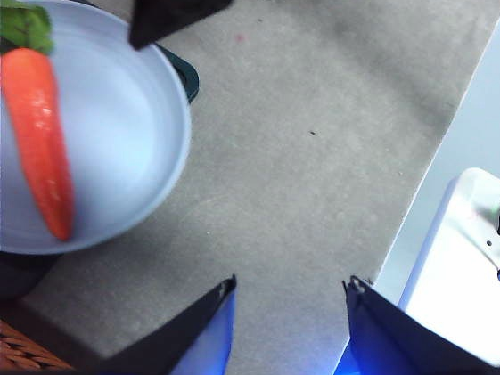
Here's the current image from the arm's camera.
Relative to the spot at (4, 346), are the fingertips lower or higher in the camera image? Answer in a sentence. The fingertips are higher in the camera image.
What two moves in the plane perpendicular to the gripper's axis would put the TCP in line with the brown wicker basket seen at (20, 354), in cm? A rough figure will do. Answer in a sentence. Move 16 cm left and 9 cm down.
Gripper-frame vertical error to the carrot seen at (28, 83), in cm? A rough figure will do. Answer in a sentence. Shift 5 cm up.
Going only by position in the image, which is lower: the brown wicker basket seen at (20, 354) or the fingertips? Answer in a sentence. The brown wicker basket seen at (20, 354) is lower in the image.
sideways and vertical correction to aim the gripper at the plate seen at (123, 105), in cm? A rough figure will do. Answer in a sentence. Slide 15 cm left and 3 cm up.
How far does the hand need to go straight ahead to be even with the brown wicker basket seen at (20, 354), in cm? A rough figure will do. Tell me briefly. 8 cm from the fingertips.
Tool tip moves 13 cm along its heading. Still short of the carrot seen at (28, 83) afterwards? yes
